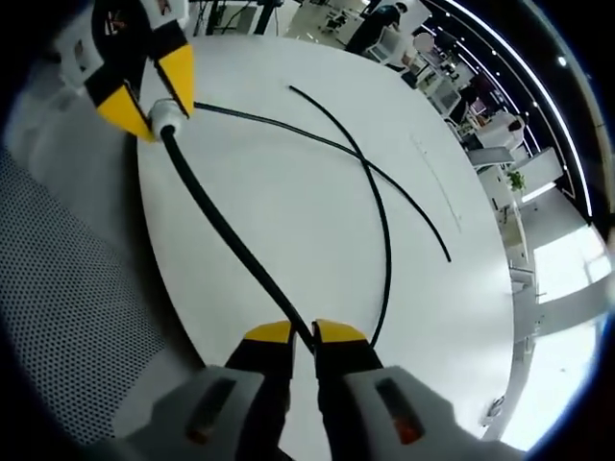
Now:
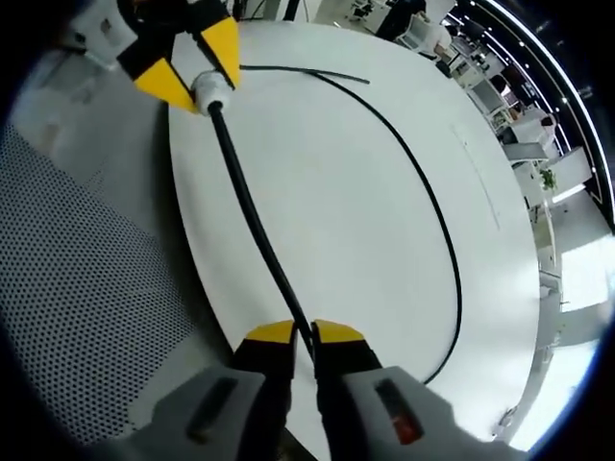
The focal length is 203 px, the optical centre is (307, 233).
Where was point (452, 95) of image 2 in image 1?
[415, 106]
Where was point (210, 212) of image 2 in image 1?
[175, 228]
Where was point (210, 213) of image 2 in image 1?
[175, 229]
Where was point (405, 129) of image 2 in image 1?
[365, 141]
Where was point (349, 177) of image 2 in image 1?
[308, 190]
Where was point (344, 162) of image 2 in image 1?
[304, 176]
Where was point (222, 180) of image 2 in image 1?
[186, 196]
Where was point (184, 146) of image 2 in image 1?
[151, 162]
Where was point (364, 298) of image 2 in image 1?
[330, 306]
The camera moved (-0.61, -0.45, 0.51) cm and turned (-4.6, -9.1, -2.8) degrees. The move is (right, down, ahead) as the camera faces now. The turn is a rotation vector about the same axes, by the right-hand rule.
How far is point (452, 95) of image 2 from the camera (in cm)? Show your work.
Match in image 1: (415, 106)
Lens distortion: too large to triangulate
Depth by eye ≈ 47.1 cm
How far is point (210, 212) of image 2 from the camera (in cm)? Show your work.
Match in image 1: (175, 228)
Lens distortion: too large to triangulate
Depth by eye ≈ 17.2 cm
